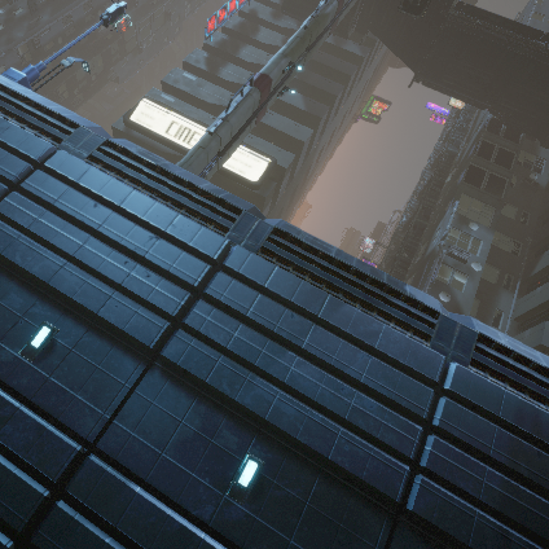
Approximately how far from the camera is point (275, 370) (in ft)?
31.2

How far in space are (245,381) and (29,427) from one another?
4591mm

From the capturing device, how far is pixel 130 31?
47.3 meters

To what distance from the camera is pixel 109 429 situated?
27.6 ft

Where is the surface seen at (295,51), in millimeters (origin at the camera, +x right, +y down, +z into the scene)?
(928, -10799, 20211)

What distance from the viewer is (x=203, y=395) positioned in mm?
9136

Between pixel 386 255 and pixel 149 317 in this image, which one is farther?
pixel 386 255

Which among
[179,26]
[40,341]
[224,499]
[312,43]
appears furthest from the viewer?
[179,26]

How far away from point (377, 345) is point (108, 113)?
80.3 meters

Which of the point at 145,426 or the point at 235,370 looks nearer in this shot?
the point at 145,426

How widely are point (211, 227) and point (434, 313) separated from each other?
6.46 meters

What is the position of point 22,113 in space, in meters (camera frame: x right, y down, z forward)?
(-8.09, -5.18, 12.31)

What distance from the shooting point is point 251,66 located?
33.6 meters

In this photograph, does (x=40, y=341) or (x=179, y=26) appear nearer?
(x=40, y=341)

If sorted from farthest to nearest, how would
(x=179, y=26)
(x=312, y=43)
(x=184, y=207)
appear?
(x=179, y=26) > (x=312, y=43) > (x=184, y=207)

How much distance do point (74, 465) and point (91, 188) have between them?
701cm

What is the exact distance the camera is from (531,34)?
93.2 ft

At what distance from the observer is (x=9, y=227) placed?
9933 mm

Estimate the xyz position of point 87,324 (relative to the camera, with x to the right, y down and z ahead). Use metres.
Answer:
(-4.45, 1.18, 9.34)

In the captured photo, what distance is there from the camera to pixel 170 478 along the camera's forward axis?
324 inches

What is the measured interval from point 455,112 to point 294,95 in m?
19.2

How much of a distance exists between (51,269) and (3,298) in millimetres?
1285

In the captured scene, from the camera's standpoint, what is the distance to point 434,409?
10035mm
